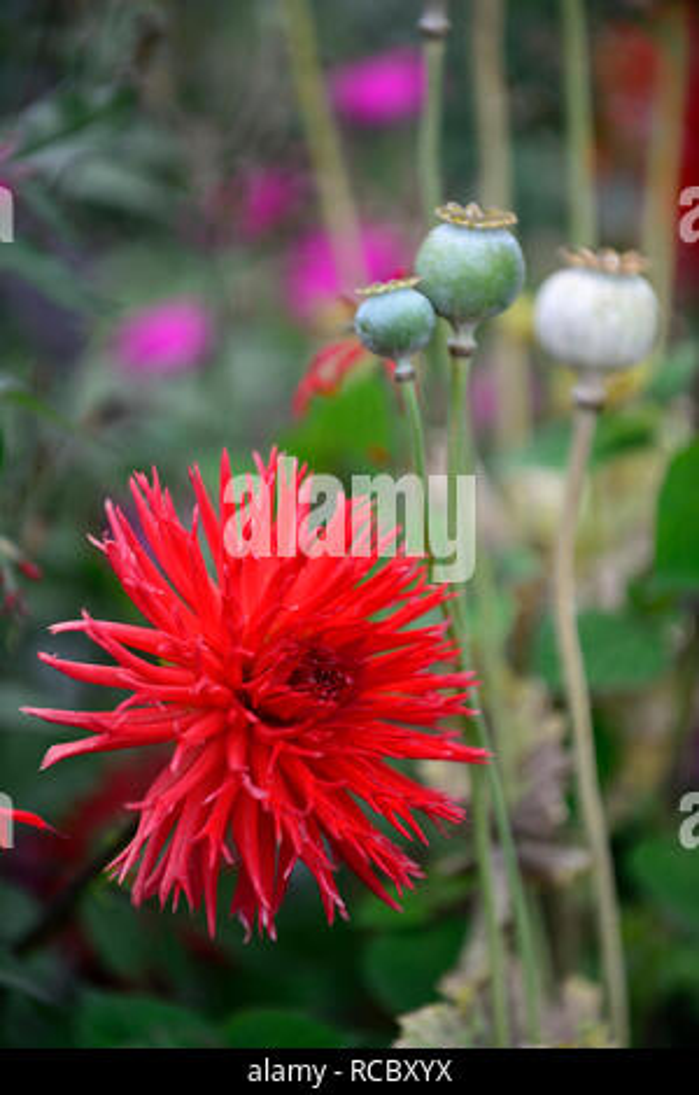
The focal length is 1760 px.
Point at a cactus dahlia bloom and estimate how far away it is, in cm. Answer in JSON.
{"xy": [269, 695], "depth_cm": 52.7}
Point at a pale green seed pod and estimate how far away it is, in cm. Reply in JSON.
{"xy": [471, 264], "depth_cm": 52.0}
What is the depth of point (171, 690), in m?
0.515
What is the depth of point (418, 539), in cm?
56.5
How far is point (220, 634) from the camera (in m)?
0.528
